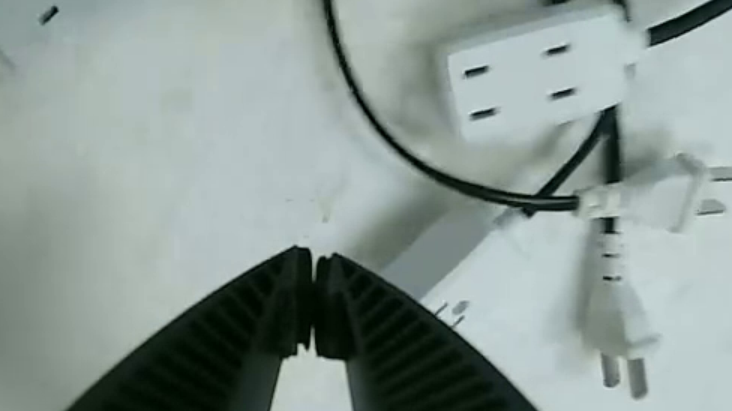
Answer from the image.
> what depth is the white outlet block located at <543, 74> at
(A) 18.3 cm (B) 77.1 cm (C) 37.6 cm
(A)
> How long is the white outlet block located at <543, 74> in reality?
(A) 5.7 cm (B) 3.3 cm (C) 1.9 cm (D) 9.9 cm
(A)
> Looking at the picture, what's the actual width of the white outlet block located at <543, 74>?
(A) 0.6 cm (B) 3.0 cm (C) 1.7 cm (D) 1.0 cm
(B)
